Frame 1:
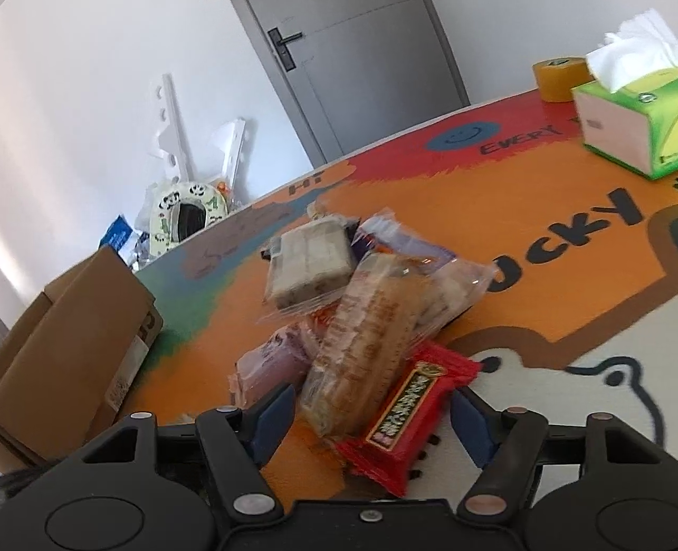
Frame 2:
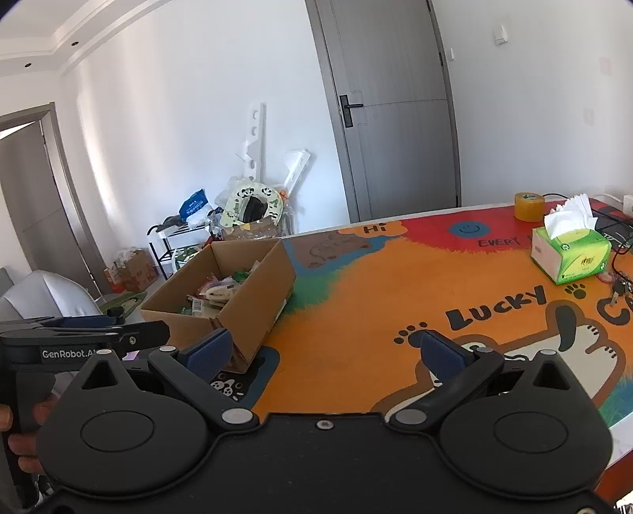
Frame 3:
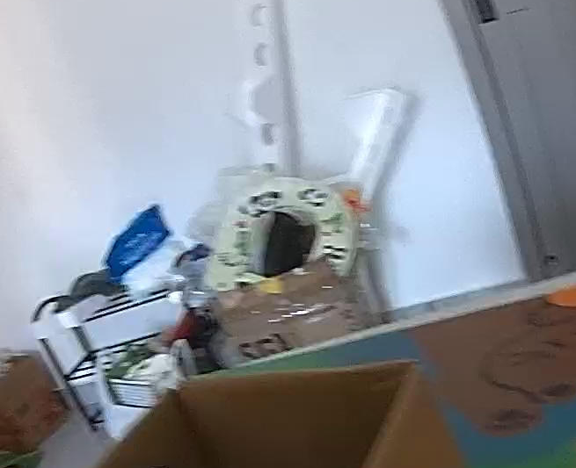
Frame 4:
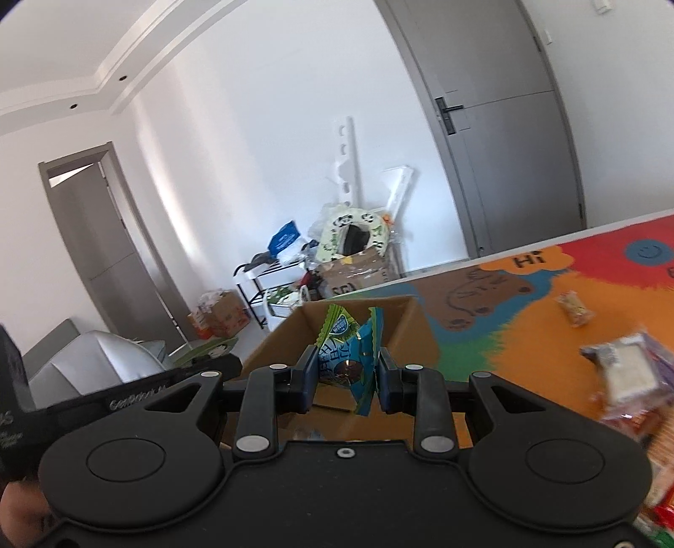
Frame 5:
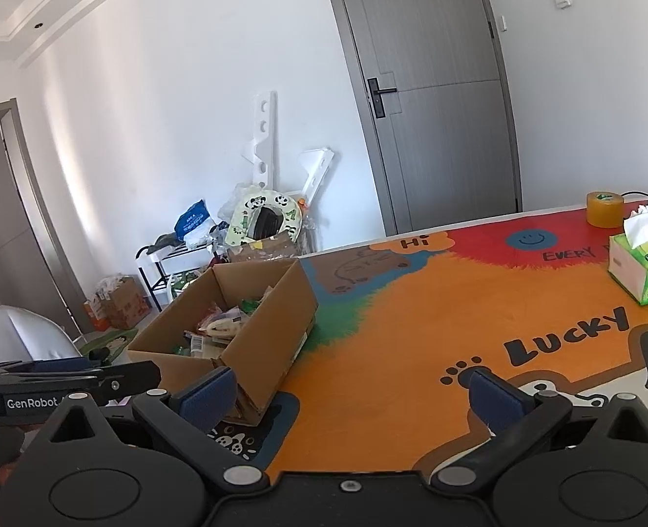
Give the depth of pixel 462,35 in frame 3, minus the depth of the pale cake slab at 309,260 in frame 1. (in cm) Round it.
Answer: 153 cm
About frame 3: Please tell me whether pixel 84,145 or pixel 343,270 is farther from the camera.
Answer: pixel 84,145
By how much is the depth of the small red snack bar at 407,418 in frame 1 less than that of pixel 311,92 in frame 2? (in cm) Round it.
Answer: 160 cm
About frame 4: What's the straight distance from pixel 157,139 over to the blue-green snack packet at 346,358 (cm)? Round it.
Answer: 274 cm
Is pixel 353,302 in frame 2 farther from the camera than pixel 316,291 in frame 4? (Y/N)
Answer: N
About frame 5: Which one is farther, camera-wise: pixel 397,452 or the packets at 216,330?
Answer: the packets at 216,330
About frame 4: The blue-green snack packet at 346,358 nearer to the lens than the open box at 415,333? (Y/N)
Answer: Y
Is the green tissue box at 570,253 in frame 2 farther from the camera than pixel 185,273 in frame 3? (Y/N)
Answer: N
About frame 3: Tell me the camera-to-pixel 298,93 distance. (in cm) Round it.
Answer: 191 cm
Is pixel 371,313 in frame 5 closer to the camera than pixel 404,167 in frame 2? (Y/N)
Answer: Y
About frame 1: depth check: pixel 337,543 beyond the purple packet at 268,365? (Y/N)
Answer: N
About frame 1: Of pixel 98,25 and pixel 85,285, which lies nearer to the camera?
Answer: pixel 85,285
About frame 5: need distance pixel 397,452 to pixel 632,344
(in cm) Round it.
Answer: 28 cm
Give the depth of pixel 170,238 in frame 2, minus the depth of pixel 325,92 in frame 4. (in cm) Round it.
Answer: 51 cm
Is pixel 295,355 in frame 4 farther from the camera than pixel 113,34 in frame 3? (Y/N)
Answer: N
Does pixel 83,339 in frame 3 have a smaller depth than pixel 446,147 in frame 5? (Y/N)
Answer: N
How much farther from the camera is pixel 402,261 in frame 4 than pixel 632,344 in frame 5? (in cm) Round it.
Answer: 177 cm
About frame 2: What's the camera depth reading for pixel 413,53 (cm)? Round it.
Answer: 158 cm
